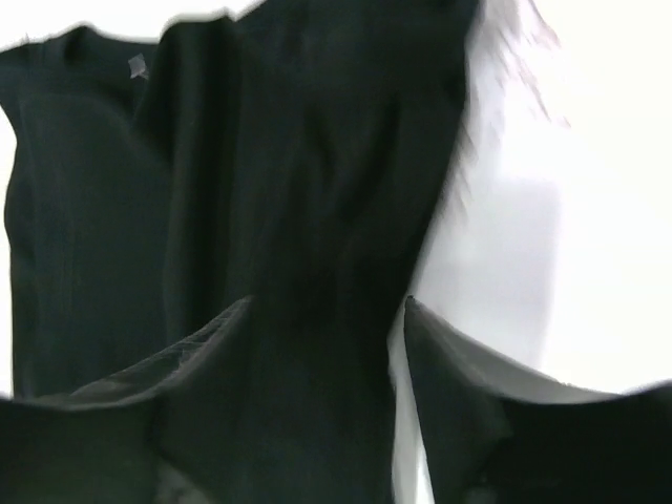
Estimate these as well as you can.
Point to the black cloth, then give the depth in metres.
column 264, row 210, 0.169 m
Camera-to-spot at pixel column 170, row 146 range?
0.195 m
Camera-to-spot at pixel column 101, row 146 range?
0.212 m
